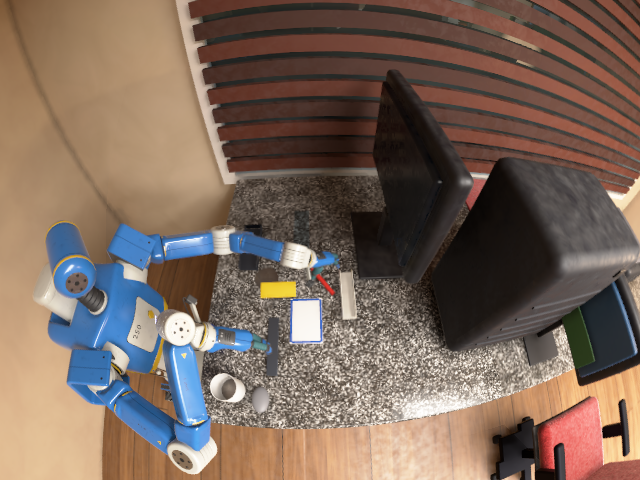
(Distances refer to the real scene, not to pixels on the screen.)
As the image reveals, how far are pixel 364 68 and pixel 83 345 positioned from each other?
1.38 meters

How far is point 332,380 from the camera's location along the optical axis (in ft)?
2.79

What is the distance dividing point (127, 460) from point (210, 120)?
2221mm

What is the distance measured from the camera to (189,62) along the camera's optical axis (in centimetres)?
89.9

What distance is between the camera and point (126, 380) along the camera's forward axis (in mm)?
610

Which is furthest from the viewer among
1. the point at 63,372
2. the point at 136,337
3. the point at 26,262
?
the point at 63,372

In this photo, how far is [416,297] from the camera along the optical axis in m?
1.03

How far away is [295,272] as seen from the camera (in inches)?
43.47

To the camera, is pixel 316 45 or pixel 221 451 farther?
pixel 221 451

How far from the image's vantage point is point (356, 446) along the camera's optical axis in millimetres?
1279

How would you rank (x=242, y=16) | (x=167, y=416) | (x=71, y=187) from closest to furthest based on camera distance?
1. (x=167, y=416)
2. (x=242, y=16)
3. (x=71, y=187)

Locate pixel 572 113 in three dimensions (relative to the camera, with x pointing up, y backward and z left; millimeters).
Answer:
(738, -979, -1474)

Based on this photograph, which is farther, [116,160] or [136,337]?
[116,160]

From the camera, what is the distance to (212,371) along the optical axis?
0.86m

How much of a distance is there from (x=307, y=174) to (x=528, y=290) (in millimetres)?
1222

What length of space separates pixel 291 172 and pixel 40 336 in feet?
5.89

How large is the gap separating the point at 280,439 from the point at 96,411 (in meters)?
1.34

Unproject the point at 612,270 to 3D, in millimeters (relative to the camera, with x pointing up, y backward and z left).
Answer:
(-79, -411, -760)

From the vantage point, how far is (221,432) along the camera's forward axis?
1310mm

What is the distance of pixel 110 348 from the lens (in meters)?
0.56

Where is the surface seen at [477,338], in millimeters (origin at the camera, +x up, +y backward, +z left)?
(-309, -719, -494)

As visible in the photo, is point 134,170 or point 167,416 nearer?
point 167,416

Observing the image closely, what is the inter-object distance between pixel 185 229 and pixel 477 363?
2024mm
